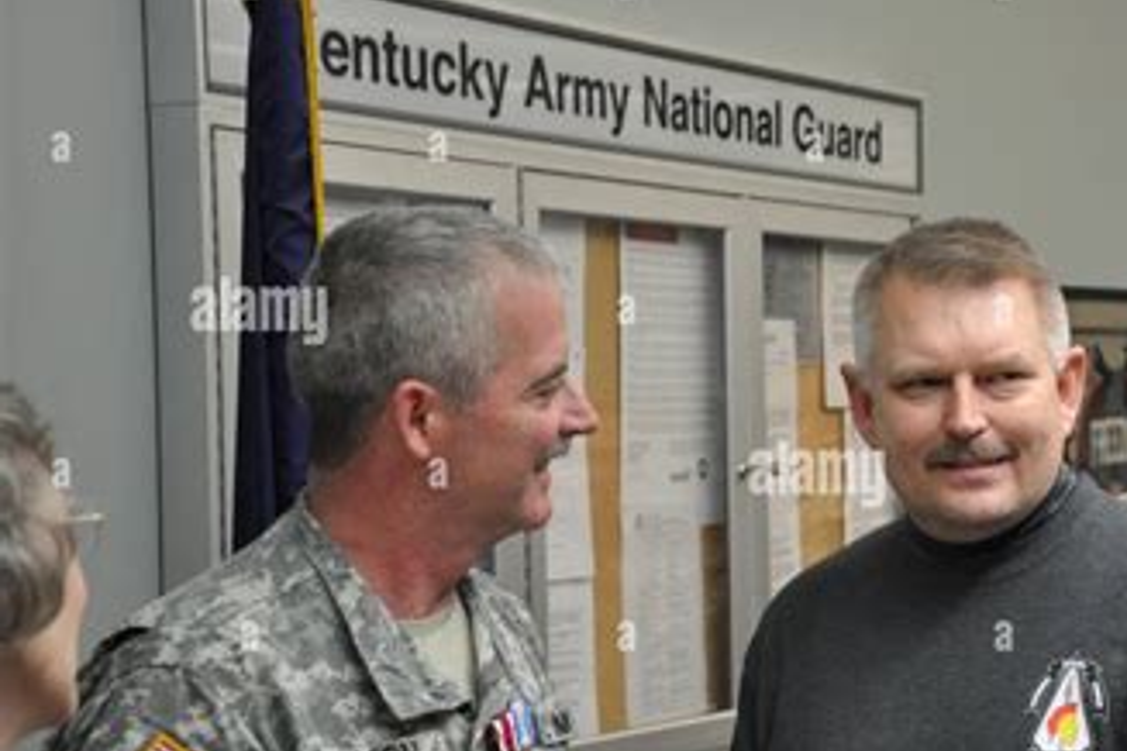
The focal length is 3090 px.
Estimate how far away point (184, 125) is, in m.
3.073
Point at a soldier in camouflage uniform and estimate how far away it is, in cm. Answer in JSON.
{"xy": [346, 687], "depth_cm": 220.7}
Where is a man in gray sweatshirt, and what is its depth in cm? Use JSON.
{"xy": [1004, 690], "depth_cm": 212.4}
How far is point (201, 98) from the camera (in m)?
3.061
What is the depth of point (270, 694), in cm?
217.2
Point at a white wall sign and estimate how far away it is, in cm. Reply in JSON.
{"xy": [570, 87], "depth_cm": 367.6}
